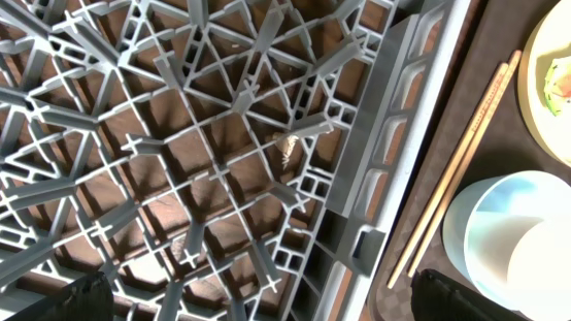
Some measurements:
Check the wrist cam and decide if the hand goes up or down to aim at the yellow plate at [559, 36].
up

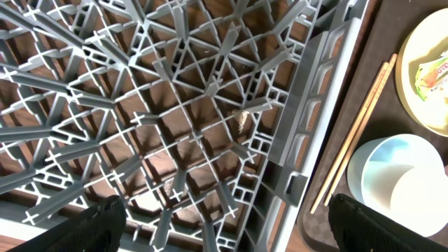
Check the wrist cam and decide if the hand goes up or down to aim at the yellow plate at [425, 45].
up

